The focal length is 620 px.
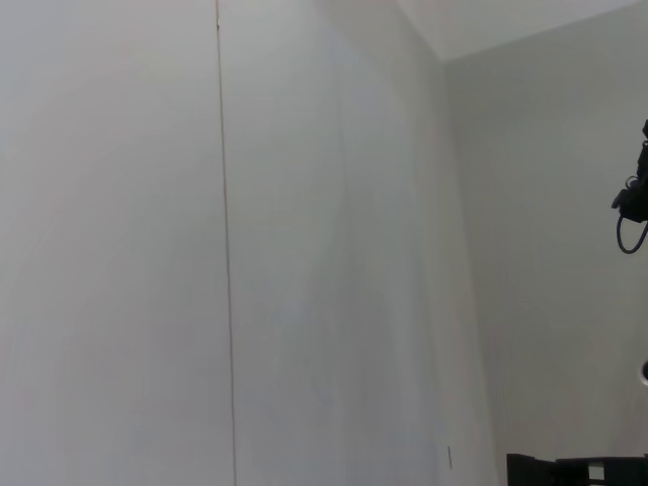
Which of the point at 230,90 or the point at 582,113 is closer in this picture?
the point at 230,90

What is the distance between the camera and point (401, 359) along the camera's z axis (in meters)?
1.150

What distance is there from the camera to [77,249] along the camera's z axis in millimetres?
558

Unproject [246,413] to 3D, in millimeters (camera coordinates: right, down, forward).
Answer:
(-82, 196, 722)

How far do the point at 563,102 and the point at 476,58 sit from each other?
11.40 inches

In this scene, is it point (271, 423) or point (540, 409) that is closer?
point (271, 423)

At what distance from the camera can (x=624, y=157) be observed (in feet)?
5.133

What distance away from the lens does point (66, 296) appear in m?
0.538

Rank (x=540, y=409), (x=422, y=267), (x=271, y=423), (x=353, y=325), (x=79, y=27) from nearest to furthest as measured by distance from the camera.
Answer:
1. (x=79, y=27)
2. (x=271, y=423)
3. (x=353, y=325)
4. (x=422, y=267)
5. (x=540, y=409)

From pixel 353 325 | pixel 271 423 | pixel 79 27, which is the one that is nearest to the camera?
pixel 79 27

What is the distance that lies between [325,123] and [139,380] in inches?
23.81

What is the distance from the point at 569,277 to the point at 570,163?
0.301m

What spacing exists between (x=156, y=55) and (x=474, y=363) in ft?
3.749

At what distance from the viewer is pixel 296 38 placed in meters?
1.016

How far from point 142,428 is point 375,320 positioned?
0.562 m

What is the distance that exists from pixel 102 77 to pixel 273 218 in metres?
0.305

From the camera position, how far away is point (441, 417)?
128.0 centimetres

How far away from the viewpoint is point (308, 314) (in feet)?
2.905

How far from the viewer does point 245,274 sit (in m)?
0.771

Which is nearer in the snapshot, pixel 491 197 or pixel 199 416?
pixel 199 416

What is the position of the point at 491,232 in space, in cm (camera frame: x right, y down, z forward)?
(47.4, -3.7, 168.2)

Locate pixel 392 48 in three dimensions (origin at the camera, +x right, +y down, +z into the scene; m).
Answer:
(0.175, -0.462, 1.446)

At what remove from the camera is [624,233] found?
1.534 metres
